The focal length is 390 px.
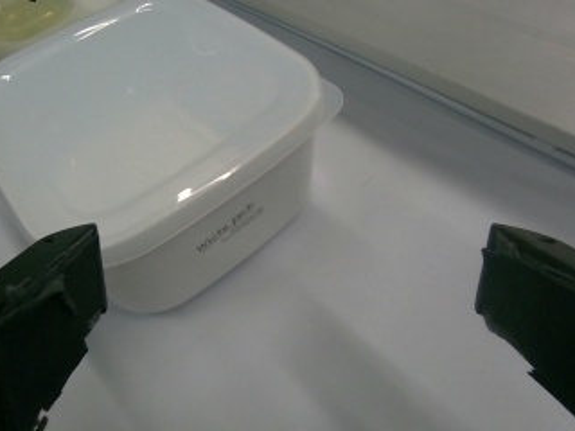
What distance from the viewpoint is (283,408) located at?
139 mm

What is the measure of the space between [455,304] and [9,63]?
0.208 m

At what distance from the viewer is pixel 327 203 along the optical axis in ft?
0.616

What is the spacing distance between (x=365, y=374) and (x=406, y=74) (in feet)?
0.525

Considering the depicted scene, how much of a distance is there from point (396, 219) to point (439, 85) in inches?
3.25

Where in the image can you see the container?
[146,135]

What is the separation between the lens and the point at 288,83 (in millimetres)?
137

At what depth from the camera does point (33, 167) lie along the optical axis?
127mm

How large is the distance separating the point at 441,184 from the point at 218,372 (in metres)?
0.131

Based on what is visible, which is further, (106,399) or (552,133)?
(552,133)

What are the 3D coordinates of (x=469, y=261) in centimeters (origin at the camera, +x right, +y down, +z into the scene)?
(7.5, 1.9, 16.8)

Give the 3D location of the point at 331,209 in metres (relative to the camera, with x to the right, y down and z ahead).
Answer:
(0.020, -0.003, 0.186)

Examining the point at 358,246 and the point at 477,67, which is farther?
the point at 477,67

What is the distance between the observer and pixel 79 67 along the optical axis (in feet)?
0.497

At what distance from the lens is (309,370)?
14.6 cm

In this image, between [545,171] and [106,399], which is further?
[545,171]

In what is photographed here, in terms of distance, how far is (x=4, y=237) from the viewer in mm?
186

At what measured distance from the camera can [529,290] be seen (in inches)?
3.01
